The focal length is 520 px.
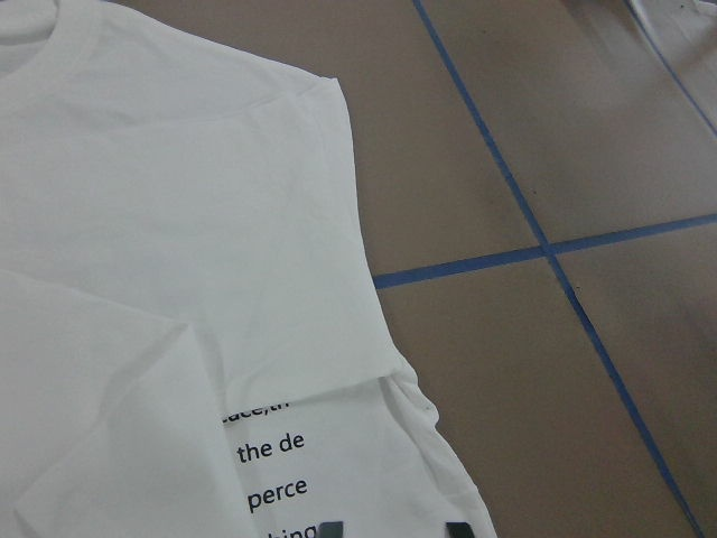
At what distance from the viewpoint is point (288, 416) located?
0.284m

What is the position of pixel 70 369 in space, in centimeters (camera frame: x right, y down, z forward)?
(-14.2, 4.8, 25.5)

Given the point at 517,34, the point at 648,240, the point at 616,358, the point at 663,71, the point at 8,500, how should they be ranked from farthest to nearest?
1. the point at 663,71
2. the point at 517,34
3. the point at 648,240
4. the point at 616,358
5. the point at 8,500

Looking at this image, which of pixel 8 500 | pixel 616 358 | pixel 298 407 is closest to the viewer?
pixel 8 500

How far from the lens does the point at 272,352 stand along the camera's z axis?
0.298 metres

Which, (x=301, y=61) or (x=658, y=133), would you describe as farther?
(x=658, y=133)

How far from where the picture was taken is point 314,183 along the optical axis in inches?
14.79

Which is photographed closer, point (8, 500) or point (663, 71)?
point (8, 500)

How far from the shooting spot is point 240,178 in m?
0.352

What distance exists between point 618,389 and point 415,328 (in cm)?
17.3

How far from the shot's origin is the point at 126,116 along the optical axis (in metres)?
0.341

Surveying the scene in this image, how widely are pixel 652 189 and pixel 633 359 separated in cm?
22.2

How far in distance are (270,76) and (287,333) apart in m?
0.216

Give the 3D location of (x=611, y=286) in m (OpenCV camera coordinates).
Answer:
(0.216, 0.012, 0.448)

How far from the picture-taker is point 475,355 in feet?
1.176

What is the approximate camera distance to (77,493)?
0.231 metres

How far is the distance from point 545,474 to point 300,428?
6.56 inches

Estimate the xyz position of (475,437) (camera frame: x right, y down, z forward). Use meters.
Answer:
(0.074, 0.105, 0.329)

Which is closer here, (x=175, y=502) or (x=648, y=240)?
(x=175, y=502)

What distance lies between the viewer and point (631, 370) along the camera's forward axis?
16.12 inches

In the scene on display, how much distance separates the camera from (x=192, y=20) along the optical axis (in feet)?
1.327

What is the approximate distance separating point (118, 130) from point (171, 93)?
51 mm

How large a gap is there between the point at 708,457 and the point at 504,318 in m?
0.194
